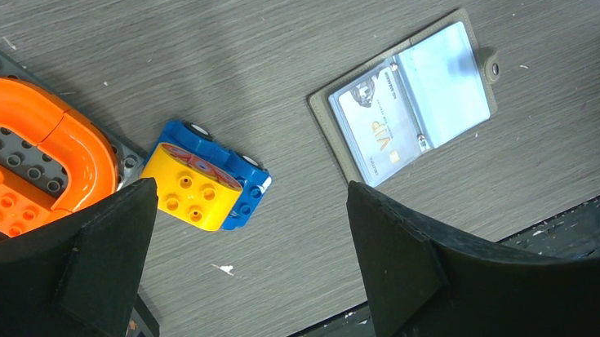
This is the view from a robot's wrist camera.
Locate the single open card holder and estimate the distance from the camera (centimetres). (450, 80), 30.5cm
